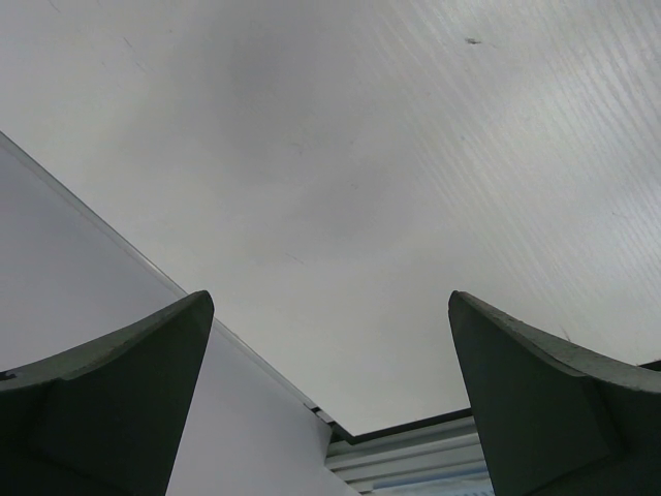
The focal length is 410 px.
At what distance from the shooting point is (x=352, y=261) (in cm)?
30.5

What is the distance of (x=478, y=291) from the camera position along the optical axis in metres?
0.297

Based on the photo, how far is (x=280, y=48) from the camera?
224mm

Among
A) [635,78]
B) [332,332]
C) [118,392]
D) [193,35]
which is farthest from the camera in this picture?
[332,332]

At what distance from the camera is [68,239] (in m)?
0.372

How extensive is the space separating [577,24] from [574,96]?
0.034m

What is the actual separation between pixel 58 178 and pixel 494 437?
1.145 feet

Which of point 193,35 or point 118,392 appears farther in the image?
point 193,35

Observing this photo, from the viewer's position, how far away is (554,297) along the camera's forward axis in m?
0.286

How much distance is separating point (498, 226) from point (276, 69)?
168 millimetres

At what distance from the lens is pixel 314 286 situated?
327mm

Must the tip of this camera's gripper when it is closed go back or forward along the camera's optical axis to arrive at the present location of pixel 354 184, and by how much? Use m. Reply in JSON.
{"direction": "forward", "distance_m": 0.116}

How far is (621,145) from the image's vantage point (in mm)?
217

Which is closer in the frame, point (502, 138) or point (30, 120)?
point (502, 138)

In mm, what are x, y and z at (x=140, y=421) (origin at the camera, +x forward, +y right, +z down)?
(97, -46, 40)

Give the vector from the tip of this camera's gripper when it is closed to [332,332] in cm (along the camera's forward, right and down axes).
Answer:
(20.6, 0.1, 5.1)

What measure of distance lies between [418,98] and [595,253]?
6.02 inches

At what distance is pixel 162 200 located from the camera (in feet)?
1.008

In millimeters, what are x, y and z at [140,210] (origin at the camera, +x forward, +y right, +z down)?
(317, -151, -35)

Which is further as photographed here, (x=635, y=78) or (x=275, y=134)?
(x=275, y=134)

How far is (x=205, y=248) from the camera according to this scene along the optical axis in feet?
1.073

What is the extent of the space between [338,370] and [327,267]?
126 millimetres

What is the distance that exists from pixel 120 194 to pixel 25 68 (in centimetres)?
9.7

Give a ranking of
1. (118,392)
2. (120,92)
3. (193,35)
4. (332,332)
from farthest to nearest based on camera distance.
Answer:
(332,332)
(120,92)
(193,35)
(118,392)

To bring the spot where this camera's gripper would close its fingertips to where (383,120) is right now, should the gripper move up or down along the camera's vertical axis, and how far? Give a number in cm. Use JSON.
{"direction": "up", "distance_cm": 9.5}

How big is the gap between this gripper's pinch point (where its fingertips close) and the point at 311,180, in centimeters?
13.8

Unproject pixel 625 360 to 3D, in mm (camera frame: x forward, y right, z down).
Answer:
(306, 224, 81)
